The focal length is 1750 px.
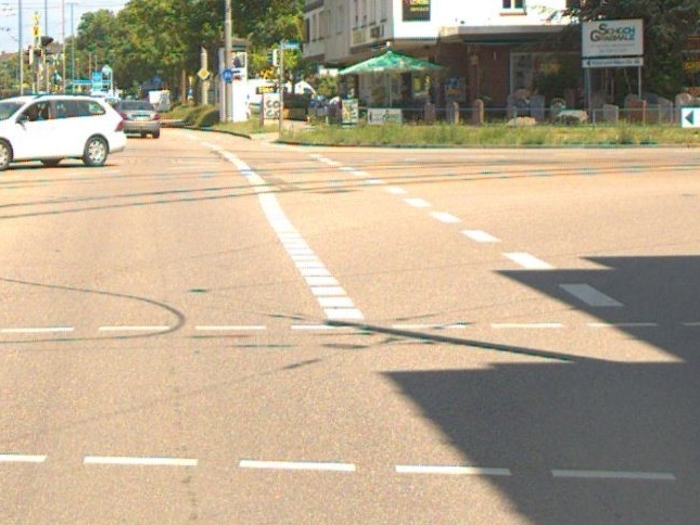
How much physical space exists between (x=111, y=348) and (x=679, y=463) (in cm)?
418

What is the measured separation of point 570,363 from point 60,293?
4.81 m

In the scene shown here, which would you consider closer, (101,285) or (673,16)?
(101,285)

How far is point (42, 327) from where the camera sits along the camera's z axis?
11753 mm

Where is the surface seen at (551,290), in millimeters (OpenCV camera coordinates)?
(1580, 200, 14085)

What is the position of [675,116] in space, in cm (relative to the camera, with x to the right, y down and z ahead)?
(1096, -474, 6041)

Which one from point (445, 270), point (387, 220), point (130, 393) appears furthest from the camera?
point (387, 220)

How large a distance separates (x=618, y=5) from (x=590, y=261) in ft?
165

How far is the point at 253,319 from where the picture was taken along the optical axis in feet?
40.1

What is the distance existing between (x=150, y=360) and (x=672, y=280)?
5.89 m

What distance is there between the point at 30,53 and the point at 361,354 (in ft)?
182

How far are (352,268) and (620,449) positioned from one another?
766cm

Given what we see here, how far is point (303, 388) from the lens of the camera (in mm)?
9509

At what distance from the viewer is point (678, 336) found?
11553mm

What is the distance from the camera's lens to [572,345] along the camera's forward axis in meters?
11.2

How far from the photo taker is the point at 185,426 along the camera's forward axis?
844cm

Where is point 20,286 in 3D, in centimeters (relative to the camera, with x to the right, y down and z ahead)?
(-268, 20, 1418)

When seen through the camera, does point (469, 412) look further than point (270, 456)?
Yes

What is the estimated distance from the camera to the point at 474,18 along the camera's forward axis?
254 feet

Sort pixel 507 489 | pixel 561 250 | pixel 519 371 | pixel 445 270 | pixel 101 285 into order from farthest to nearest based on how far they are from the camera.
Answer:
pixel 561 250
pixel 445 270
pixel 101 285
pixel 519 371
pixel 507 489

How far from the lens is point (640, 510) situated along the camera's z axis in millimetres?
7018

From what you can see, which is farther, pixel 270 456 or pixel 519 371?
pixel 519 371

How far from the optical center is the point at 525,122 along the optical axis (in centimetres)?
6070
